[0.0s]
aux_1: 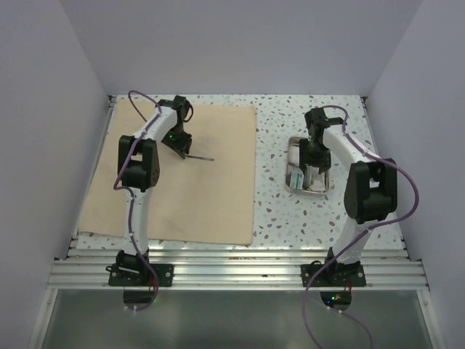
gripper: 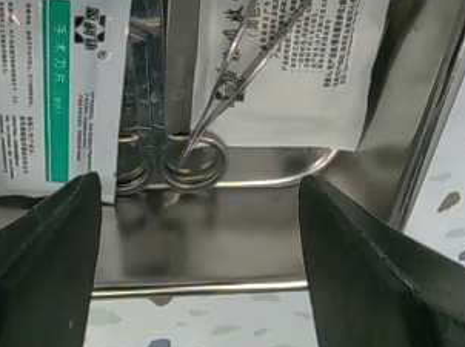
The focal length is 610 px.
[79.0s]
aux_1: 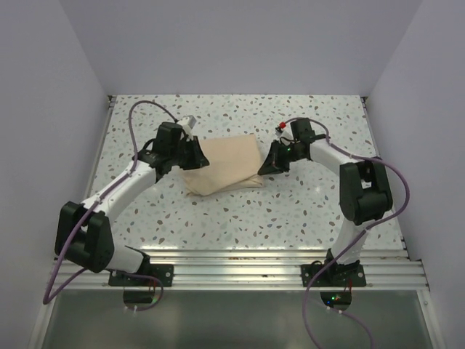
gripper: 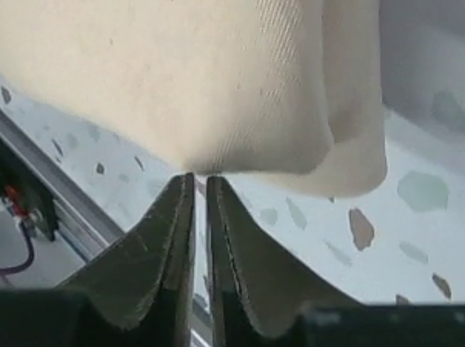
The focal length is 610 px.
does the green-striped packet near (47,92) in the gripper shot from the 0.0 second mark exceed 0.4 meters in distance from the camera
no
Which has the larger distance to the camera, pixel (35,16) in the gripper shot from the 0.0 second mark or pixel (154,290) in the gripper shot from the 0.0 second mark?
Pixel (154,290) in the gripper shot from the 0.0 second mark is the more distant one.
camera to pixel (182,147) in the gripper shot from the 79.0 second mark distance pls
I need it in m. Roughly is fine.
Maybe 0.15 meters.
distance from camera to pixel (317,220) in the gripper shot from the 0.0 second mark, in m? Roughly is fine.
I'd estimate 0.13 meters.
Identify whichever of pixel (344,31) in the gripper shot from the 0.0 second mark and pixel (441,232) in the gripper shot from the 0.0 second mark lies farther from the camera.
Pixel (441,232) in the gripper shot from the 0.0 second mark is deeper.
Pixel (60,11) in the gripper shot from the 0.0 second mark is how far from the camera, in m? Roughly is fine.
It's about 0.17 meters away.
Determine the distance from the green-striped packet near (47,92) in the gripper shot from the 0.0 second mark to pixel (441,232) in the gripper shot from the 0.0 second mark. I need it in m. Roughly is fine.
They're about 0.18 meters apart.
